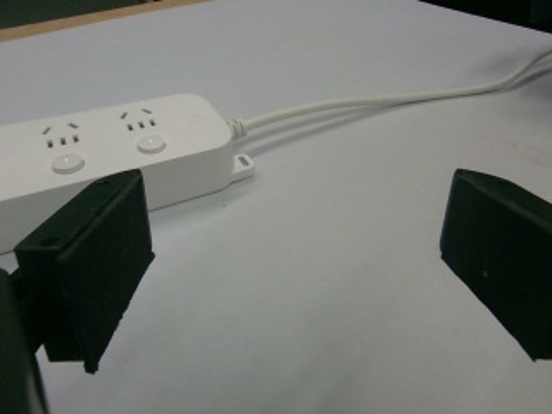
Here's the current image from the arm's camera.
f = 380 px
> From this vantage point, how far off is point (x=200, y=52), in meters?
0.382
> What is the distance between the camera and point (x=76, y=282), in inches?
2.7
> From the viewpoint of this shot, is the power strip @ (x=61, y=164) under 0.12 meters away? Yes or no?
No.
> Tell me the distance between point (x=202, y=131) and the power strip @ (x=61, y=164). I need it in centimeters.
7.5
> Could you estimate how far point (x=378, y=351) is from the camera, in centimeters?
15.9
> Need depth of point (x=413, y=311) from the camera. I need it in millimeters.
174
